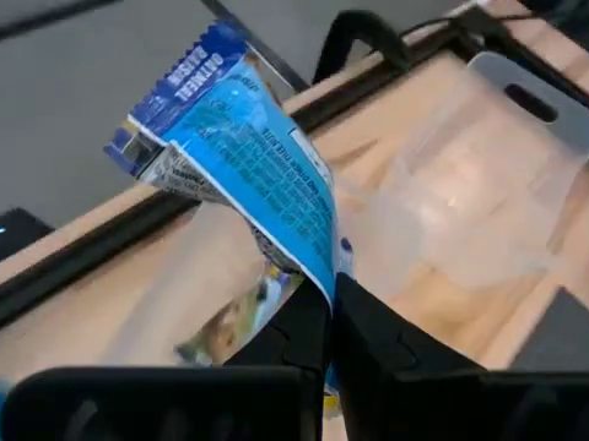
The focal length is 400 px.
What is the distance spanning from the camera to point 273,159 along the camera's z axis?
0.301 feet

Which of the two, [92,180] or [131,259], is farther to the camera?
[92,180]

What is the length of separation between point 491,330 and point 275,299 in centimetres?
18.8

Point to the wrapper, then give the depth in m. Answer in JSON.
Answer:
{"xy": [320, 265], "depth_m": 0.095}

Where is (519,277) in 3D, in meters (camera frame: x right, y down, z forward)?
(0.203, 0.052, 0.356)

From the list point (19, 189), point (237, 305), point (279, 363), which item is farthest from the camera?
point (19, 189)

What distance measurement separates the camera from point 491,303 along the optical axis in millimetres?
339

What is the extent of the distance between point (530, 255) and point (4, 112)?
1.577 metres

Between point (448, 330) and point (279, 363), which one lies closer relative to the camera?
point (279, 363)

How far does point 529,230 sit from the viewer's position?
1.256 feet

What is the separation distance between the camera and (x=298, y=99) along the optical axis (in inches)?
15.81

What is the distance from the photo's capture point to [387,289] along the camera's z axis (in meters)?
0.328

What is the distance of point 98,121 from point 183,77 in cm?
146.4

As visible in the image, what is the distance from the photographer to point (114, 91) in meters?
1.441

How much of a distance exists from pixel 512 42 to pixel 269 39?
4.534 ft

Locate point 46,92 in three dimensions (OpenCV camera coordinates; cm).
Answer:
(-87.5, -45.1, 138.7)

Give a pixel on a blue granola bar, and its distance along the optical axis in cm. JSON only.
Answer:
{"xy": [236, 159], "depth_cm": 8.7}

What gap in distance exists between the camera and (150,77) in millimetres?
1495

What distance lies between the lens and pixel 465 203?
38.4 centimetres
